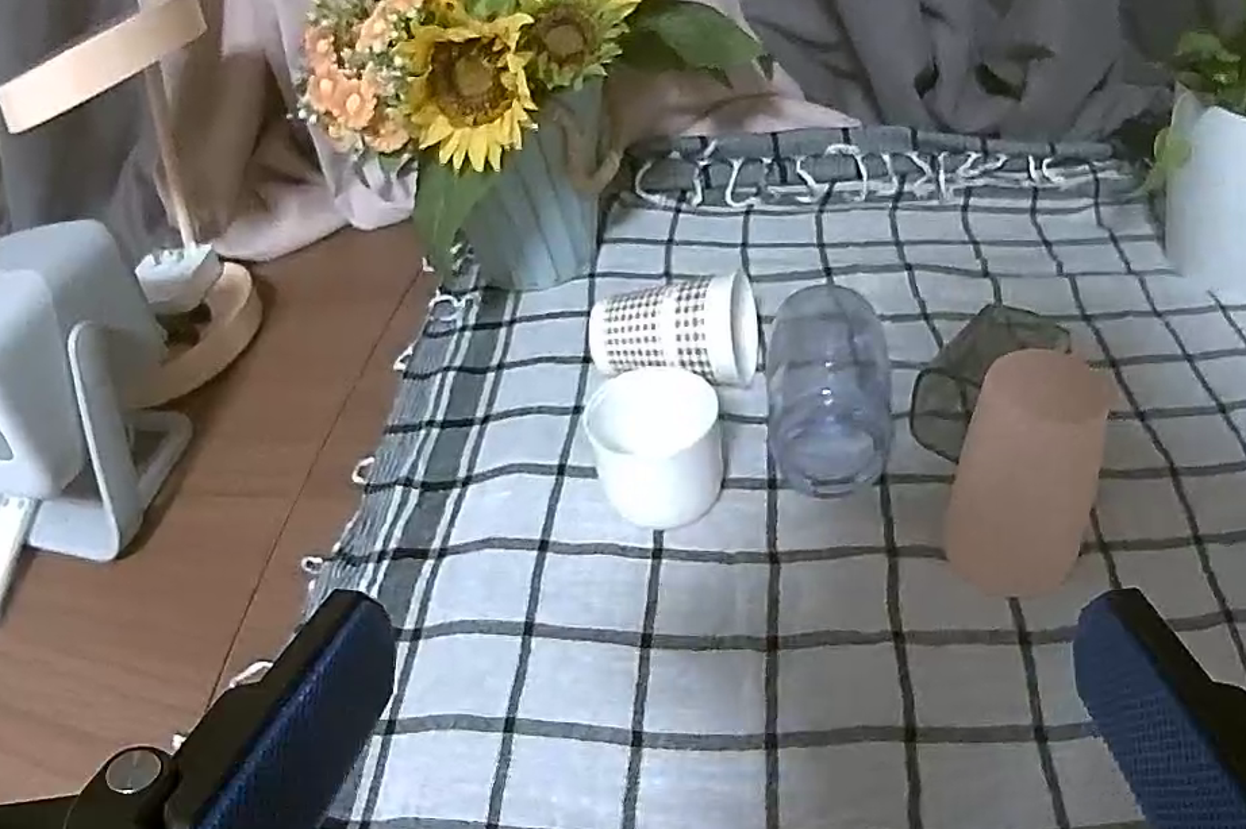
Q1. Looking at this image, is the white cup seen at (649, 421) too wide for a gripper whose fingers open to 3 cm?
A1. yes

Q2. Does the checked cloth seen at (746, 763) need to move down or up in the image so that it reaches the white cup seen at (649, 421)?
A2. up

